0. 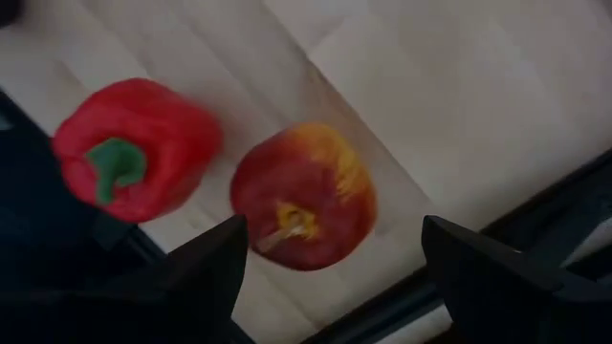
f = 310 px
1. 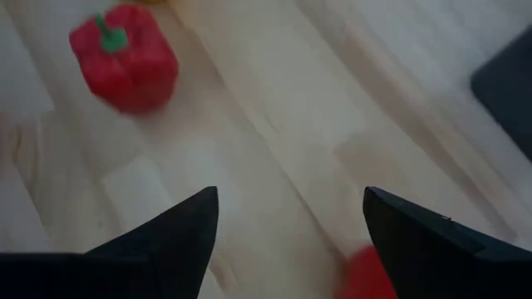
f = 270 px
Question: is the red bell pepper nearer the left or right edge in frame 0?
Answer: left

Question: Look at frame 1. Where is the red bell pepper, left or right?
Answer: left

